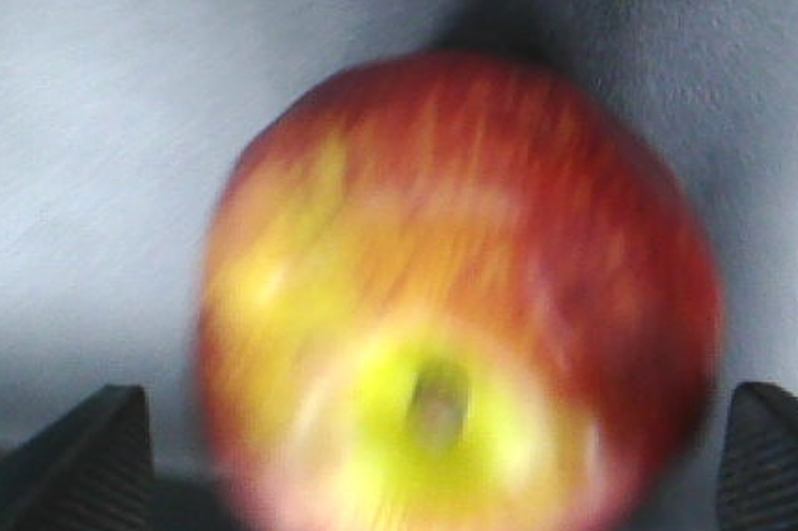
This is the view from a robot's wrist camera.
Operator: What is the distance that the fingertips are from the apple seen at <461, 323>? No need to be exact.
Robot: About 3 cm from the apple seen at <461, 323>.
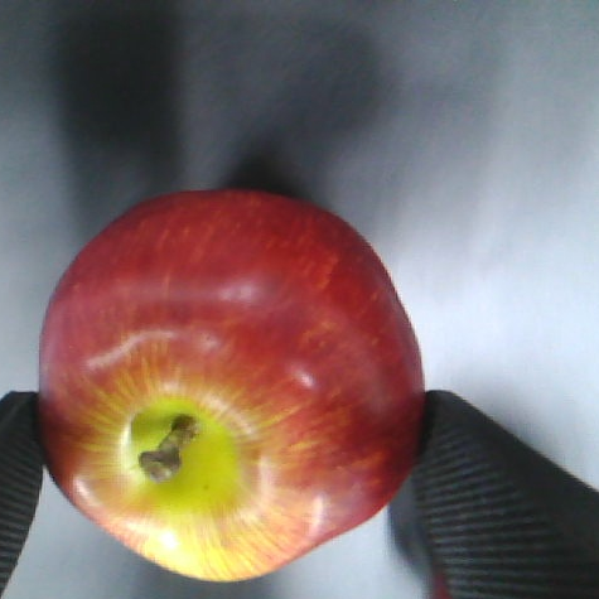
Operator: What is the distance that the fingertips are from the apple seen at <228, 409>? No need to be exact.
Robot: About 2 cm from the apple seen at <228, 409>.
